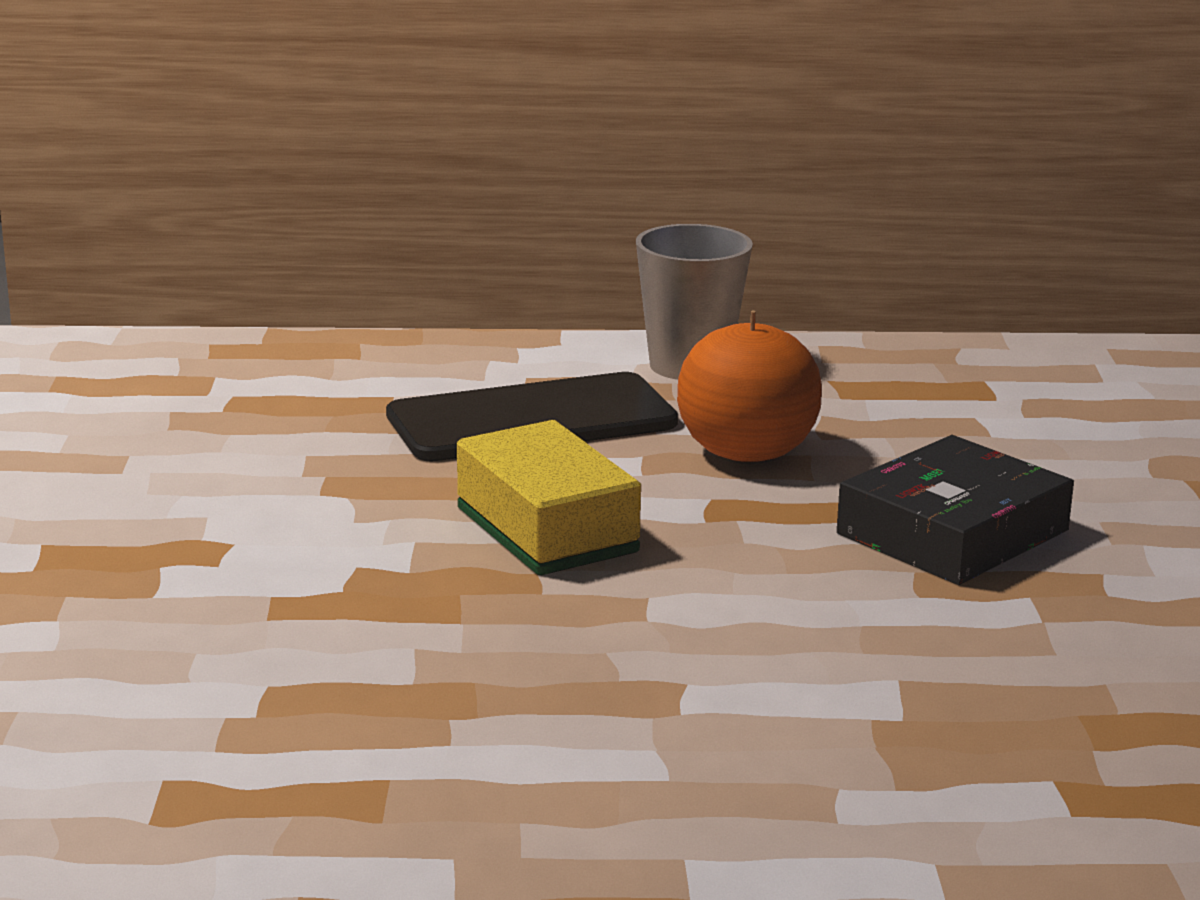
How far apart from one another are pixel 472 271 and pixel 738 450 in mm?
548

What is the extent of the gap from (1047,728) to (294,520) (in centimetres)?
38.6

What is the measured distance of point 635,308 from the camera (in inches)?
65.40

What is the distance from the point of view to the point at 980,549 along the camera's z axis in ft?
3.422

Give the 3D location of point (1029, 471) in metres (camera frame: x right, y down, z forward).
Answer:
(0.211, 0.011, 1.092)

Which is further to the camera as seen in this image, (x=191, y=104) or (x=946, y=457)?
(x=191, y=104)

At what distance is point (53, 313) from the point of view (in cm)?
165.2

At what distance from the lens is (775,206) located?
1631 millimetres

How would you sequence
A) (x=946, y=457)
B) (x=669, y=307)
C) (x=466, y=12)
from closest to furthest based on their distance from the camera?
1. (x=946, y=457)
2. (x=669, y=307)
3. (x=466, y=12)

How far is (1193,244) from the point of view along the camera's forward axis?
65.01 inches

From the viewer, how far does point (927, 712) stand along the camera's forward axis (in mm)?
933

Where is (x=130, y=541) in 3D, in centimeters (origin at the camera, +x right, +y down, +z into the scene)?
(-22.6, 4.4, 106.8)

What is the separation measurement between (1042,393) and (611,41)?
0.477 metres

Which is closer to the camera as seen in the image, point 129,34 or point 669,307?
point 669,307

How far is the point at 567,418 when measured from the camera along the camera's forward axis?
1.195 m

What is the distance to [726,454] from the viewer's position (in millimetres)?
1149

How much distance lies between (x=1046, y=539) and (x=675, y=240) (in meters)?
0.316
